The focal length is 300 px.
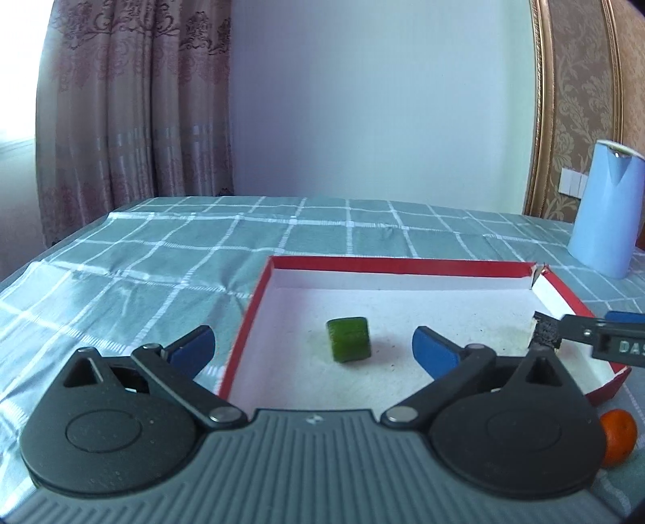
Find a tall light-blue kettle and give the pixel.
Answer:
(605, 209)

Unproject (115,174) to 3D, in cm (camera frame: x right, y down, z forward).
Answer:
(-59.2, -24.0, 72.9)

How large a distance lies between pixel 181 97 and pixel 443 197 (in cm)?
108.5

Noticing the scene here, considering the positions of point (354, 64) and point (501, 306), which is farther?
point (354, 64)

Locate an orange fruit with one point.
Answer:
(618, 443)

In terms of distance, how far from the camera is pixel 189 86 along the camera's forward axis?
971 millimetres

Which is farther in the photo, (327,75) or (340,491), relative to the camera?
(327,75)

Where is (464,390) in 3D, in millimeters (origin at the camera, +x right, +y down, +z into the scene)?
(42, 38, 70)

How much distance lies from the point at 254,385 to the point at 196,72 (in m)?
1.20

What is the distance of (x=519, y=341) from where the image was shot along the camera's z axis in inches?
8.78

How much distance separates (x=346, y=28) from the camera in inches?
35.31

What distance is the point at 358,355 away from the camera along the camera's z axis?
0.20m

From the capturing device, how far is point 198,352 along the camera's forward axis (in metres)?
0.12

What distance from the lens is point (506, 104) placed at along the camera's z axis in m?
0.81

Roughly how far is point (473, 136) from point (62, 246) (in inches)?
47.75

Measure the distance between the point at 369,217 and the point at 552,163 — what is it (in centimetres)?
79.0

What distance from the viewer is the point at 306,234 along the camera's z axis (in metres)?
0.44

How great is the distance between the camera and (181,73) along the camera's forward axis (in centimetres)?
92.8

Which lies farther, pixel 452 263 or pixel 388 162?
pixel 388 162
